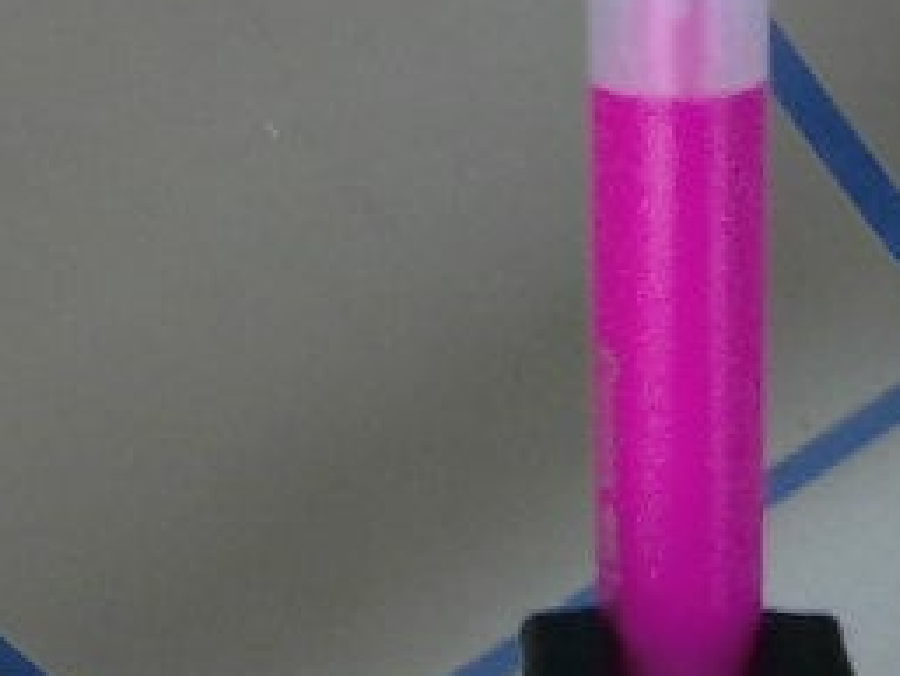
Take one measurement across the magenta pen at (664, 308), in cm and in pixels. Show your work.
Physical span ≈ 1.5 cm
Opposite edges: (593, 308), (765, 308)
Span in pixels = 765 - 593 = 172 px
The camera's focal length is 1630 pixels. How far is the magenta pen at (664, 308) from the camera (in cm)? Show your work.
Depth = focal length * physical span / span in pixels = 1630 * 1.5 / 172 = 14.2 cm
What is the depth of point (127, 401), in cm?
37.7
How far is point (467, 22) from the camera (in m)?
0.35
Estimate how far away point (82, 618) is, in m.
0.40
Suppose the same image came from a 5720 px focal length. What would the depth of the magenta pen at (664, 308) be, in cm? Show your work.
Depth = focal length * physical span / span in pixels = 5720 * 1.5 / 172 = 49.9 cm
